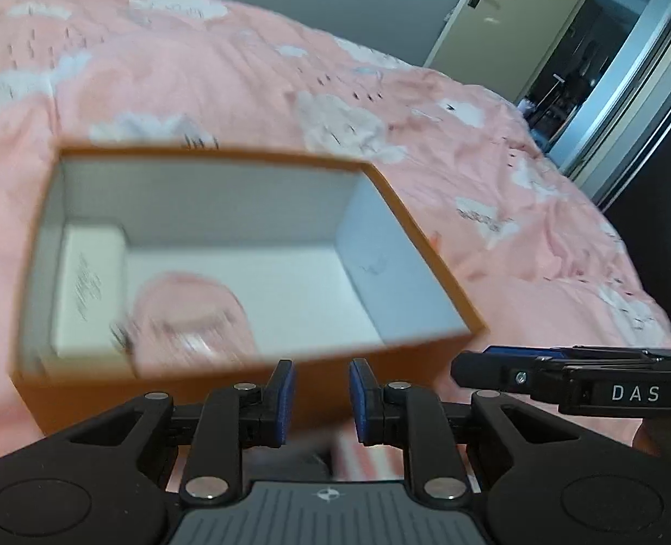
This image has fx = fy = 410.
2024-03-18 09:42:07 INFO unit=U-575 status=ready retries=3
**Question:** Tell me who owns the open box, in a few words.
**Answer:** Can't tell from the photo.

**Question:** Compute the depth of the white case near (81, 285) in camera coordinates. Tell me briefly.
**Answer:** Its depth is about 28.3 centimetres.

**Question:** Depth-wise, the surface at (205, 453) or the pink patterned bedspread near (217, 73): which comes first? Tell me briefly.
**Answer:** That would be the surface at (205, 453).

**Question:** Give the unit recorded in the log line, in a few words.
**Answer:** U-575

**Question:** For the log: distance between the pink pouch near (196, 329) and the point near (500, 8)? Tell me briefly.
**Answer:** About 234.5 centimetres, straight-line.

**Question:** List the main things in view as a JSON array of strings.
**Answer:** ["open box", "white object", "pink object", "patterned bedding", "black gripper", "doorway"]

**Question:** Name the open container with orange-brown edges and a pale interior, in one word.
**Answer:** Box

